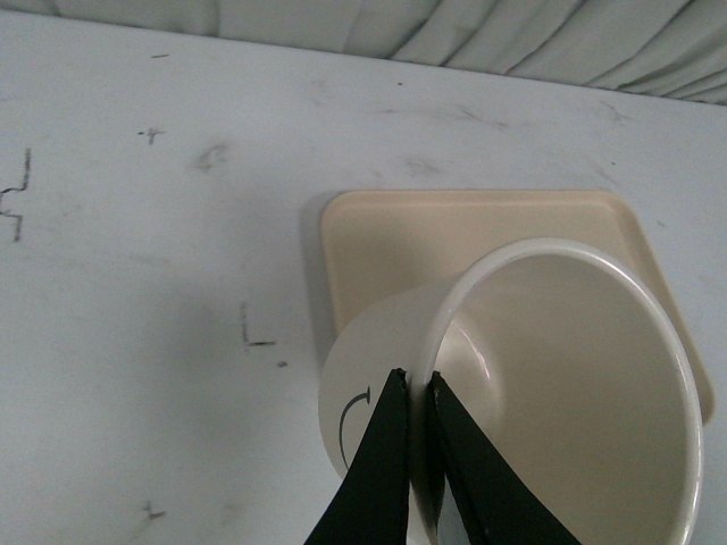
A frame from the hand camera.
distance camera the spot at x=603, y=168 Answer: I'd estimate 45.9 cm.
If I drew a straight line from the spot at x=642, y=458 to the spot at x=620, y=249, how long would it be? Answer: Best guess: 34.0 cm.
Find the distance between the spot at x=620, y=249 and the camera. Answer: About 41.7 cm from the camera.
In this picture, how far from the camera is the spot at x=31, y=82? Answer: I'd estimate 32.9 cm.
Distance, the spot at x=485, y=462 to the spot at x=31, y=82? Answer: Straight line: 40.7 cm.
Next: the spot at x=560, y=390 or the spot at x=485, y=462, which is closer to the camera? Answer: The spot at x=485, y=462.
Compare the depth of the spot at x=642, y=458 and the spot at x=370, y=430. Which is farther? Answer: I think the spot at x=642, y=458.
Please estimate how far the spot at x=560, y=390 lies from the spot at x=370, y=430. Answer: It comes to 10.2 cm.
